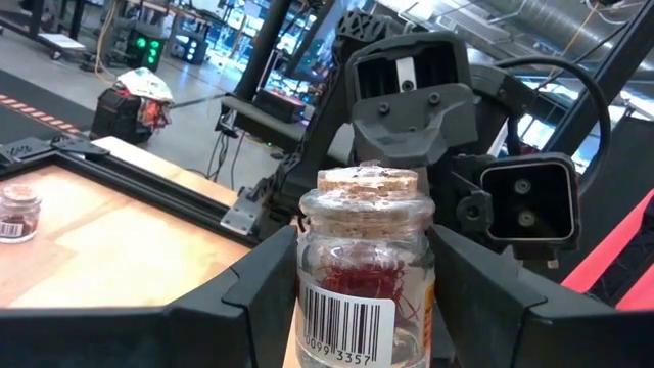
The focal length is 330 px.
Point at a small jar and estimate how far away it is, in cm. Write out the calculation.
Location: (18, 197)
Endpoints: (20, 185), (20, 241)
Size in the image = 241 − 185 = 56 px
True size ≈ 6.5 cm
Depth = focal length × true size / size in the image = 330 × 6.5 / 56 = 38.3 cm
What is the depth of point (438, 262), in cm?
9.2
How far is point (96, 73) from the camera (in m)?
3.50
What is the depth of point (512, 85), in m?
0.23
